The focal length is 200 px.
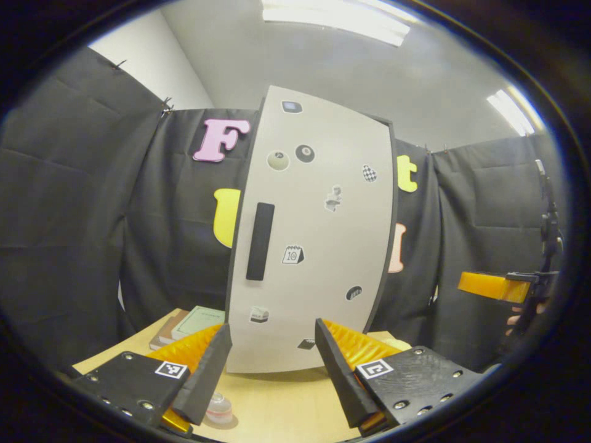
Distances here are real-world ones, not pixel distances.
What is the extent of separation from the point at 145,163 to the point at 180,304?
87.3 cm

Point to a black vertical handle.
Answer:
(260, 241)

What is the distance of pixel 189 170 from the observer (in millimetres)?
858

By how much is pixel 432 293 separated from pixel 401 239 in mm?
517

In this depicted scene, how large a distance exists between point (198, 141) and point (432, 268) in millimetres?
1597

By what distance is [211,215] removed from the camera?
2.835 ft

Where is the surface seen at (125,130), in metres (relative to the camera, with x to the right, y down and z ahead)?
(-0.809, -0.522, 0.590)

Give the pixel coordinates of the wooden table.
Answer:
(274, 406)

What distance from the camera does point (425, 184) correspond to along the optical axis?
3.438 feet

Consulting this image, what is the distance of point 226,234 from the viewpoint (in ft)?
2.829

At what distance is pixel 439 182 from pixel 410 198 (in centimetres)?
29.3

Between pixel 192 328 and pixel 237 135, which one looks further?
pixel 237 135

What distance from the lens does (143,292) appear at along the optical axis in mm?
760

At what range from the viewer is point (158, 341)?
1.467ft

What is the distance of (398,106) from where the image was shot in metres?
1.649

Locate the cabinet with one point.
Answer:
[311, 234]

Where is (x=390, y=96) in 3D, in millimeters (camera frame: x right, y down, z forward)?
(1075, -1515, 1529)

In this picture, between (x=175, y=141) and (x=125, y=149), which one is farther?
(x=175, y=141)

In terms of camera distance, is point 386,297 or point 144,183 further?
point 386,297

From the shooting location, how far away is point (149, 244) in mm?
788
